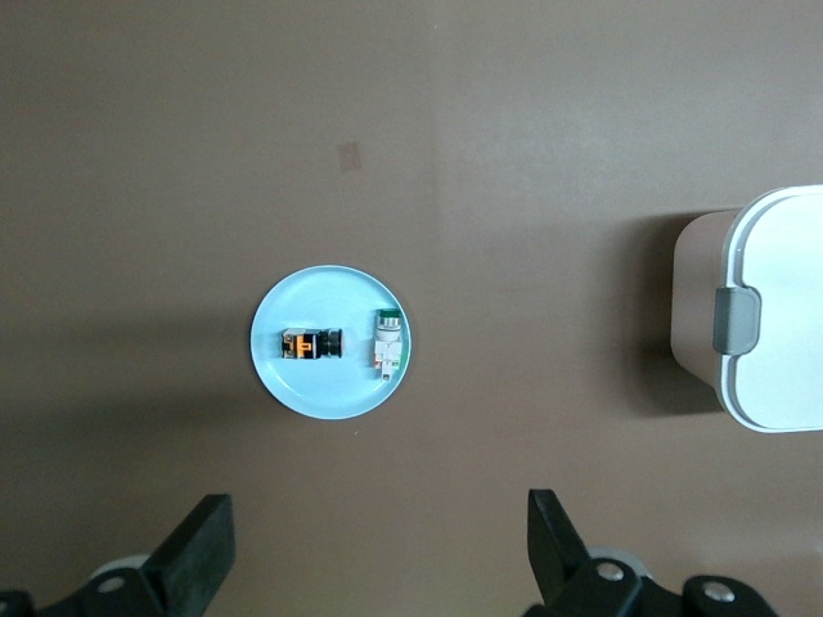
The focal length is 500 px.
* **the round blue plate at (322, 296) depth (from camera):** 23.0 in.
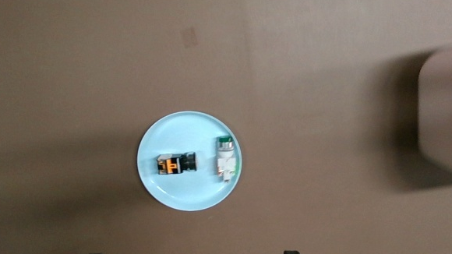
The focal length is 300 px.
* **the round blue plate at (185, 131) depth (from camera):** 21.3 in.
